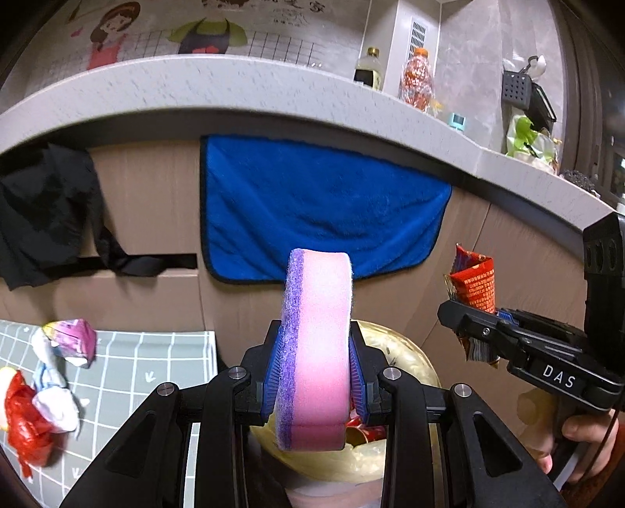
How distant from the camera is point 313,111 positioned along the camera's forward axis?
197 millimetres

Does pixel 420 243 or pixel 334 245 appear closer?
pixel 334 245

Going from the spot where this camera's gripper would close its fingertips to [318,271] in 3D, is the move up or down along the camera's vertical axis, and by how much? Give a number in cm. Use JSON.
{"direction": "up", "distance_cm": 3.1}

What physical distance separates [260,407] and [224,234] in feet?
0.68

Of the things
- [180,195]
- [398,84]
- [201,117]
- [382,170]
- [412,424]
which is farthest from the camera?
[398,84]

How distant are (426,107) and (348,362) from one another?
64.7cm

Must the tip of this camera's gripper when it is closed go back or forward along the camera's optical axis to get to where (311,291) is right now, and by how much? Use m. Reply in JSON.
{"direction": "back", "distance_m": 0.022}

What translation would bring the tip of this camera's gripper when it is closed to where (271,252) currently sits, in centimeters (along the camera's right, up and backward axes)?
(-4.8, 4.8, -14.2)

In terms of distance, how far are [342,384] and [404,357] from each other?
29.1 cm

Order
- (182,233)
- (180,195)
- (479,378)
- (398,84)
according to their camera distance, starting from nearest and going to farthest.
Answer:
(180,195) < (182,233) < (479,378) < (398,84)

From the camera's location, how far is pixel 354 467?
17.7cm

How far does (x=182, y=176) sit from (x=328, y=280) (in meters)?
0.19

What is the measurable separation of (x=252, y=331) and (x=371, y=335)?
7.27 inches

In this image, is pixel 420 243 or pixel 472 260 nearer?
pixel 472 260

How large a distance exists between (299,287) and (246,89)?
0.18m

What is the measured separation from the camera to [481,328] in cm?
12.0

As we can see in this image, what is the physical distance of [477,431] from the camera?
0.05m

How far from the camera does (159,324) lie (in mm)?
277

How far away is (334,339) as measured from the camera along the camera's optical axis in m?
0.10

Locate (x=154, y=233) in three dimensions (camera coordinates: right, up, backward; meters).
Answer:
(-0.175, 0.034, -0.222)

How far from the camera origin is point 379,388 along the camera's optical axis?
0.07m

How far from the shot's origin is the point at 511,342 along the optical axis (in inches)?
3.55

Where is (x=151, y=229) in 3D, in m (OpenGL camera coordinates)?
(-0.177, 0.037, -0.218)

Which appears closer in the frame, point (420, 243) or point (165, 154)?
point (165, 154)

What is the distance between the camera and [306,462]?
0.18 m

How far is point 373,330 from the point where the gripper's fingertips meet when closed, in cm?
26.3

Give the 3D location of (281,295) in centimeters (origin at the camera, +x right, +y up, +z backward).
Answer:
(-4.3, -4.3, -32.5)
